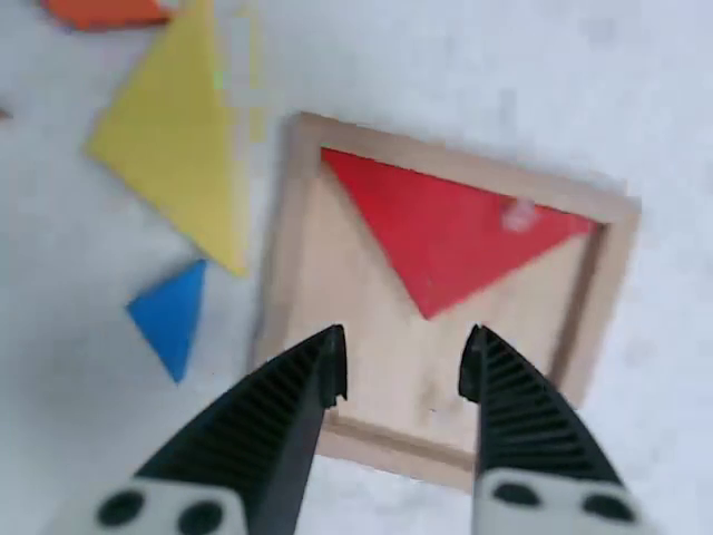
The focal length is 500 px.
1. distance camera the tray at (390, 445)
19.2 cm
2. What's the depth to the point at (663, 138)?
16.9 cm
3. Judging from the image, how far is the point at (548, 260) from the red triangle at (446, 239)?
3.6 cm
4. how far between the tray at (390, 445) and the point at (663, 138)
14.5 cm
